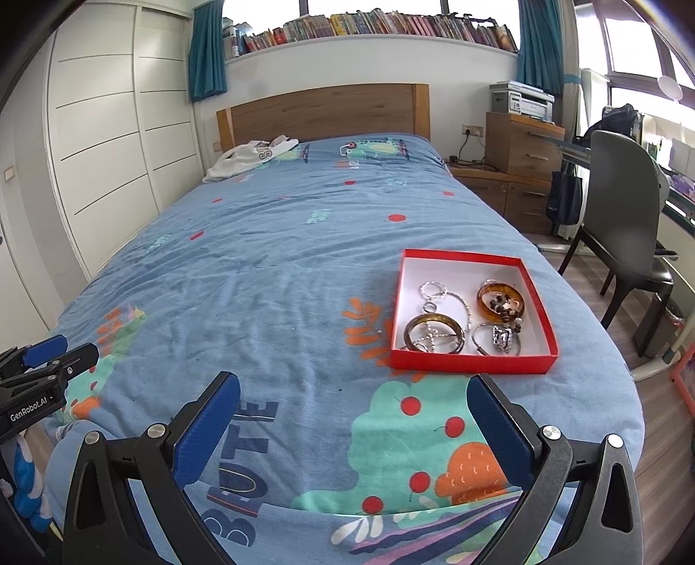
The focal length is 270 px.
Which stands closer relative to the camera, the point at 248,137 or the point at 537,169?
the point at 537,169

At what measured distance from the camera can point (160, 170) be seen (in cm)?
129.7

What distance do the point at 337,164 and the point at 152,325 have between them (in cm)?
112.4

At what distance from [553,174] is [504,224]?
1.154m

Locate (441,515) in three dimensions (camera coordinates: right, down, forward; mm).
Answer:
(75, 188, 163)

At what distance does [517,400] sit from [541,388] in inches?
1.55

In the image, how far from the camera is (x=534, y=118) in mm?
1141

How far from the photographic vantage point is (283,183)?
3.288 ft

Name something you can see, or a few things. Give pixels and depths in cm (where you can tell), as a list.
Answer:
- brown bangle (434,334)
- dark chair (621,209)
- amber bangle (500,300)
- charm (498,339): 30.5 cm
- red box (471,363): 26.6 cm
- bed (278,278): 44.5 cm

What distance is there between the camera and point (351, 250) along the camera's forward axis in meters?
0.506

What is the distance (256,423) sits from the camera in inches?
9.95

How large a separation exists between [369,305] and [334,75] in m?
1.863

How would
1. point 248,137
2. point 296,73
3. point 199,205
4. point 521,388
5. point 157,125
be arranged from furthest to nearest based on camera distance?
point 248,137 → point 296,73 → point 157,125 → point 199,205 → point 521,388

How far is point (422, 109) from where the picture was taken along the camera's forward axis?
147.2cm

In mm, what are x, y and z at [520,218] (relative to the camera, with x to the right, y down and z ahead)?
(1173, -550, 1565)

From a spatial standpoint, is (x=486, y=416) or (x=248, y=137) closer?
(x=486, y=416)

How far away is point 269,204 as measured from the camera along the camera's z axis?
77.6cm

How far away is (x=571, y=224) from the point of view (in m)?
1.282
